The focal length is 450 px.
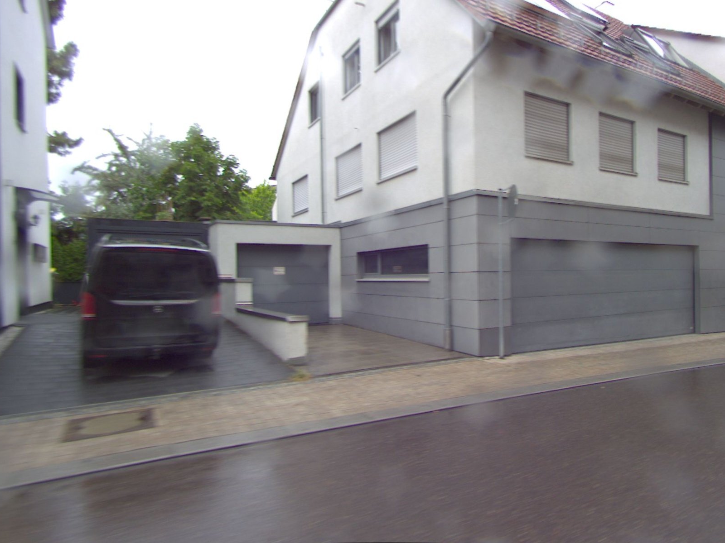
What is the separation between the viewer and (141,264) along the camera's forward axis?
21.5ft

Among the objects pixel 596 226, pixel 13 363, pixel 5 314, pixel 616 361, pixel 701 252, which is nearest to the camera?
pixel 13 363

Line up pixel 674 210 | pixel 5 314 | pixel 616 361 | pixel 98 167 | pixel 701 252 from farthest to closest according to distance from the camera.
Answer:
1. pixel 98 167
2. pixel 701 252
3. pixel 674 210
4. pixel 5 314
5. pixel 616 361

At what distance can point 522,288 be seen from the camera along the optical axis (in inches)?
343

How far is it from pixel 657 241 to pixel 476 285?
6381mm

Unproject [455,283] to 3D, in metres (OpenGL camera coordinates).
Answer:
(1.79, -0.23, -8.48)

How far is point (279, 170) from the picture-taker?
60.6 feet

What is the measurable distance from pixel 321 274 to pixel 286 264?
1.11m

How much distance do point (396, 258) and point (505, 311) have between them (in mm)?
6745

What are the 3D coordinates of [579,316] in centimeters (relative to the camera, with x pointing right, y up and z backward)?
(482, -97, -961)

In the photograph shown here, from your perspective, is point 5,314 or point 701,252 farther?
point 701,252

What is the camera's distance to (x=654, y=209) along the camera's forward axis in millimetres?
10667

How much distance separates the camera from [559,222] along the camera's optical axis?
9050mm

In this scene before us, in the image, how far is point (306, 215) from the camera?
15723 mm

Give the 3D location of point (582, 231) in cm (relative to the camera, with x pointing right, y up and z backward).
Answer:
(479, 84, -942)

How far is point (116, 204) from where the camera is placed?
17369 mm

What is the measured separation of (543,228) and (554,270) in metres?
0.99

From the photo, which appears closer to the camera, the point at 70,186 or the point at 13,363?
the point at 13,363

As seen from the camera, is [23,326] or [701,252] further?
[701,252]

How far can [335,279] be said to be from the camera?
43.7ft

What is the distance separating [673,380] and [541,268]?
18.7 feet

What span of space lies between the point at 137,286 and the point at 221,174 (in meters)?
12.8

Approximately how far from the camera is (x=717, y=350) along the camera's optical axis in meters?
8.87
